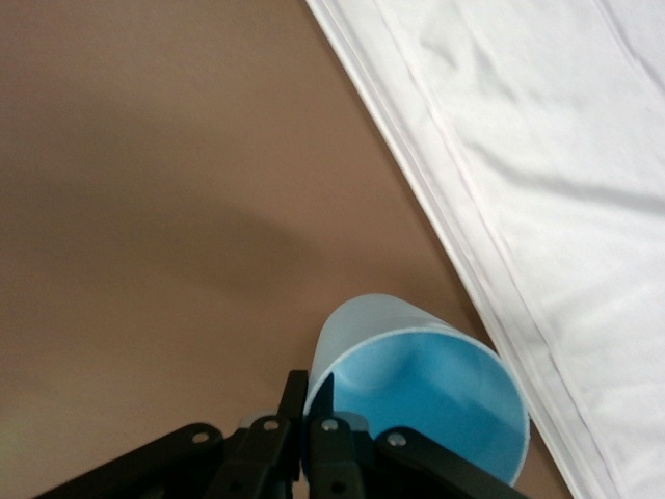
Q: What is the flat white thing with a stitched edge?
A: It is a piece of white cloth with a hemmed edge.
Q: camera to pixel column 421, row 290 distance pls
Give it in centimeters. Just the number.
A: 31.2
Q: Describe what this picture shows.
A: A black gripper holds the rim of a light blue cup over a brown surface, with a white cloth lying to the right.
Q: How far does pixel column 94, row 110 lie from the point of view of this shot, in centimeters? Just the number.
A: 28.6
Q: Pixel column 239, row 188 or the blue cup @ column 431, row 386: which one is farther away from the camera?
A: pixel column 239, row 188
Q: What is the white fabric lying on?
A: The white fabric is lying on a plain brown surface.
